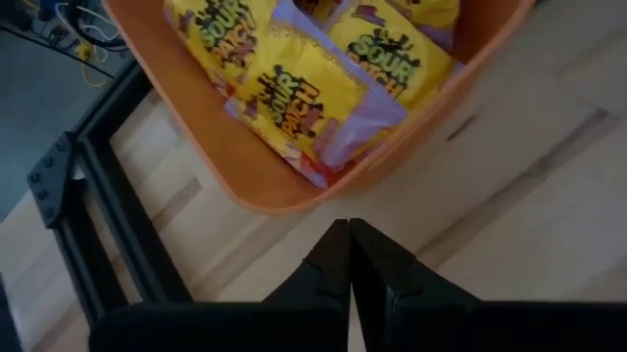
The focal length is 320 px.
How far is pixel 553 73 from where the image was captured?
0.162 meters

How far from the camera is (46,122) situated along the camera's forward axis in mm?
1815

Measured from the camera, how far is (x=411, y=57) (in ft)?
0.537

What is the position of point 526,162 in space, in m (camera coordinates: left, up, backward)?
(-0.108, 0.008, -0.161)

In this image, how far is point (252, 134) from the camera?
0.594 feet

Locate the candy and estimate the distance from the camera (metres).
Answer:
(293, 93), 0.162 metres

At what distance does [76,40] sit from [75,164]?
1987 mm

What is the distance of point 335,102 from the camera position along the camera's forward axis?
15.8 centimetres

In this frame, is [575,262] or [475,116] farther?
[475,116]

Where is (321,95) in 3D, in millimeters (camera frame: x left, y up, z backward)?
(-3, 42, -159)

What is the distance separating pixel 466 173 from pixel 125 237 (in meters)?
0.239

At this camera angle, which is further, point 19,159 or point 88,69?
point 19,159

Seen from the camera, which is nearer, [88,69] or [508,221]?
[508,221]

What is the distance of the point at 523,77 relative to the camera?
0.546ft

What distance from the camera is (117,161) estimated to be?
273mm

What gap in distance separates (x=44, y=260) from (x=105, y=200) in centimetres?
10.3

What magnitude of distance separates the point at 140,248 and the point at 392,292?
0.222 metres

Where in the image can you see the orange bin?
[245, 181]

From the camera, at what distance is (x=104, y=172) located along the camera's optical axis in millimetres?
255
